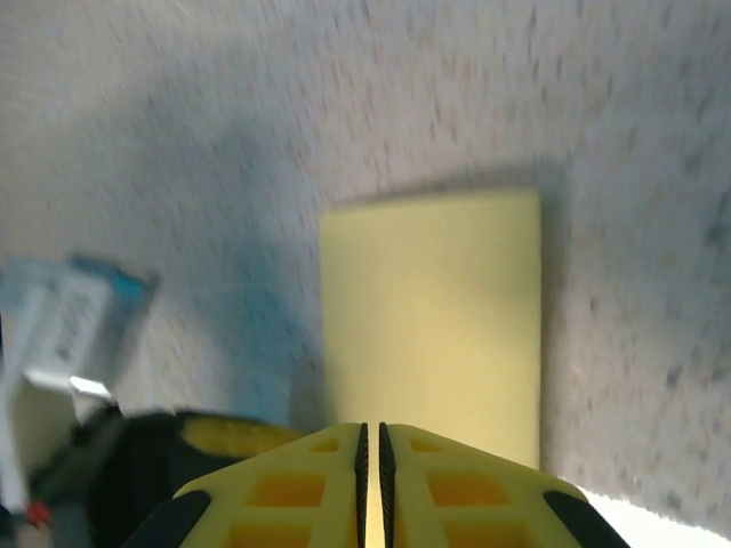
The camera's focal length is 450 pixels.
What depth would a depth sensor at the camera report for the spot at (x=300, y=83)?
7.4 inches or so.
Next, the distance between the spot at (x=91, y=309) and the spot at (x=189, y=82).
6.4 inches or so.
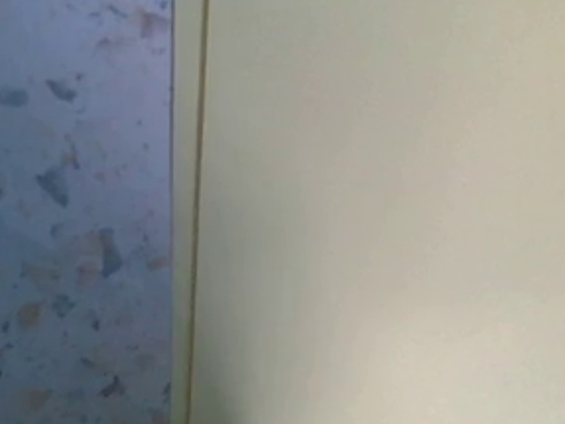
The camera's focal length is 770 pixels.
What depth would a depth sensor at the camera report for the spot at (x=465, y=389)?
4.4 inches or so.
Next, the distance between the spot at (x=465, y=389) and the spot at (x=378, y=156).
1.7 inches or so.
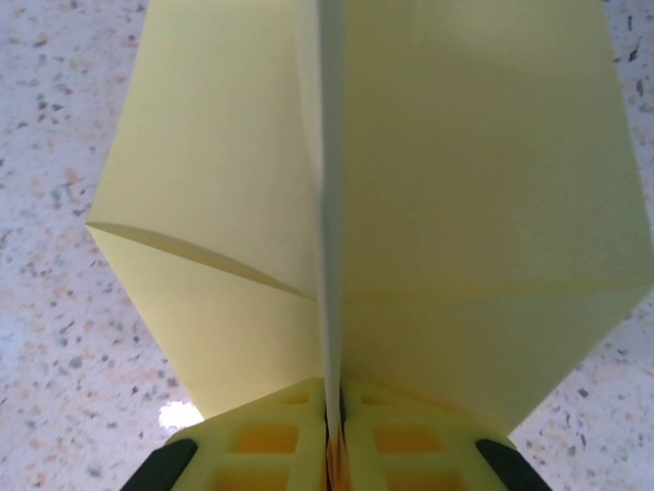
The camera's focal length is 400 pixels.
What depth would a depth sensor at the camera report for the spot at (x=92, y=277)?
4.3 inches or so.
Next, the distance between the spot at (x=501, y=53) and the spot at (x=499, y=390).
3.0 inches or so.
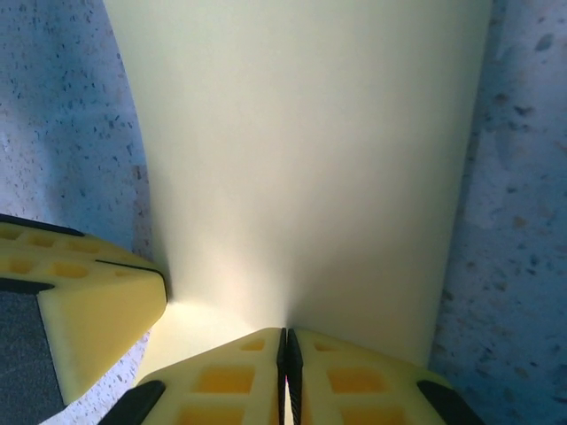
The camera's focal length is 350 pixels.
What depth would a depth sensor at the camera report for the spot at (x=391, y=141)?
2.6 inches or so.
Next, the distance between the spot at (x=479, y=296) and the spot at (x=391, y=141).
1.3 inches or so.
